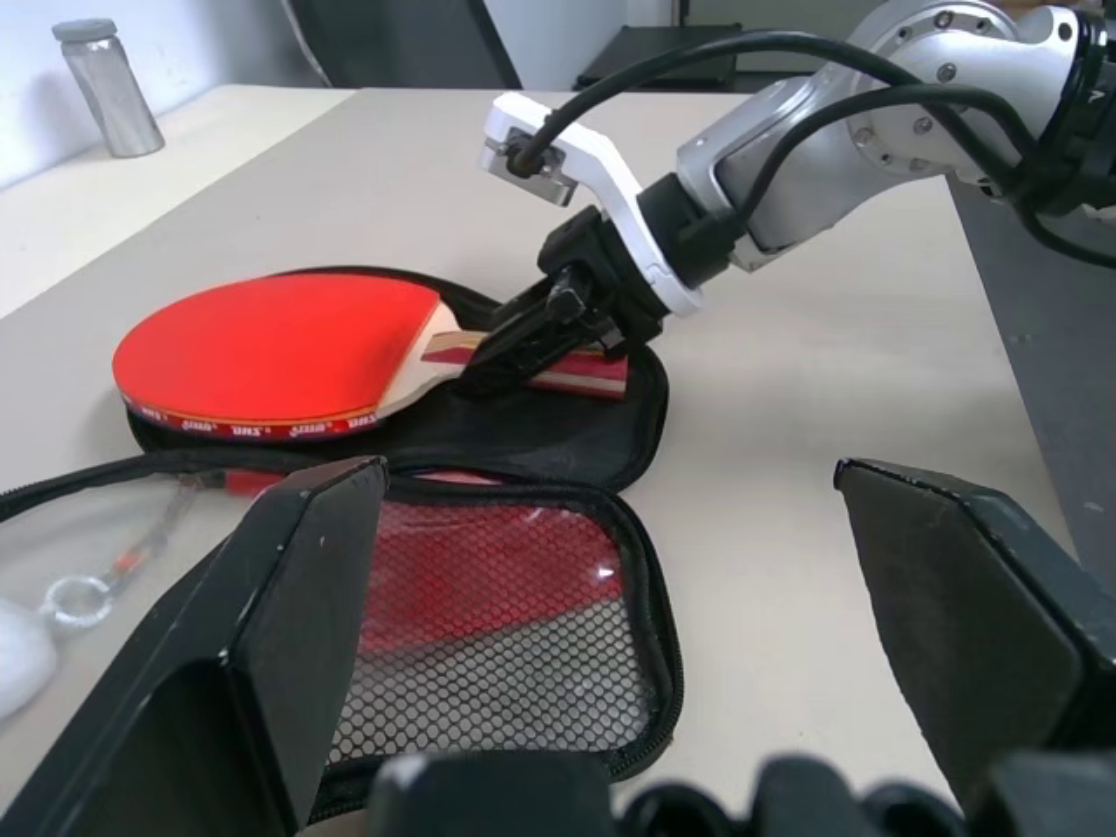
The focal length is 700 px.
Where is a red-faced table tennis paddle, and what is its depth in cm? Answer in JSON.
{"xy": [199, 370], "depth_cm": 34.3}
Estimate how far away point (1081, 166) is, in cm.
23.2
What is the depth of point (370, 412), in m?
0.317
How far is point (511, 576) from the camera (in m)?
0.260
